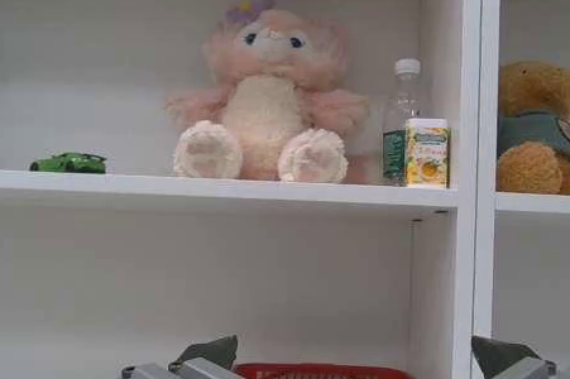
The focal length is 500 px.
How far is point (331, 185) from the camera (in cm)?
48.8
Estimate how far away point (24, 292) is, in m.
0.708
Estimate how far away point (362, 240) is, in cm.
72.7
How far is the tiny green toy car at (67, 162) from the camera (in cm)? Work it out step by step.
Real size ~ 7.4 cm
Edge pixels: (33, 162), (104, 162)
Apparent size = 104 - 33 = 71 px
Depth = focal length * real size / apparent size = 500 * 7.4 / 71 = 52.1 cm
